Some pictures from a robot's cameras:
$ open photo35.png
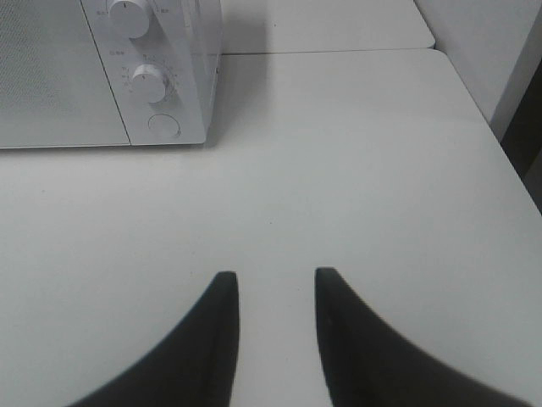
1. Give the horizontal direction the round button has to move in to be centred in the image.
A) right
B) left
A)
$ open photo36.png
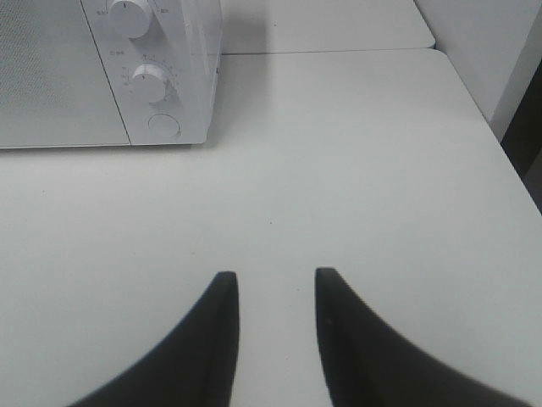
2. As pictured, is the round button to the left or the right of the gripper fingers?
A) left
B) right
A)
